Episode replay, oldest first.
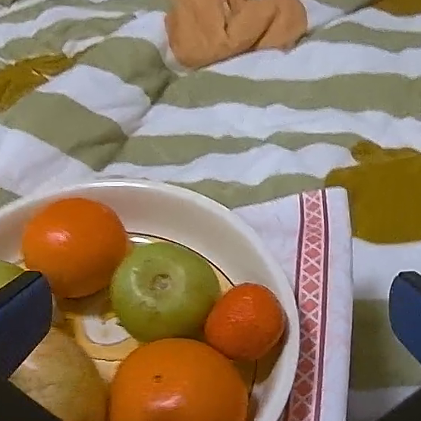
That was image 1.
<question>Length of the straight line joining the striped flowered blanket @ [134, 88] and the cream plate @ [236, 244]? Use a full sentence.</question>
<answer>The vector from the striped flowered blanket @ [134, 88] to the cream plate @ [236, 244] has a length of 486 mm.</answer>
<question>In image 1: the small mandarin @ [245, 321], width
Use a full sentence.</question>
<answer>From the image, the width of the small mandarin @ [245, 321] is estimated at 32 mm.</answer>
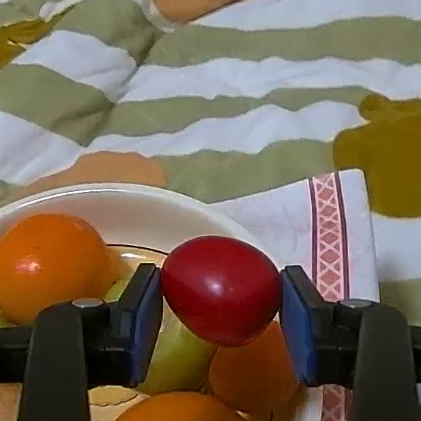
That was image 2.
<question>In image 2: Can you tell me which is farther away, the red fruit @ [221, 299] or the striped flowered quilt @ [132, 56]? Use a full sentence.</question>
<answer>Of the red fruit @ [221, 299] and the striped flowered quilt @ [132, 56], the one farther from the camera is the striped flowered quilt.</answer>
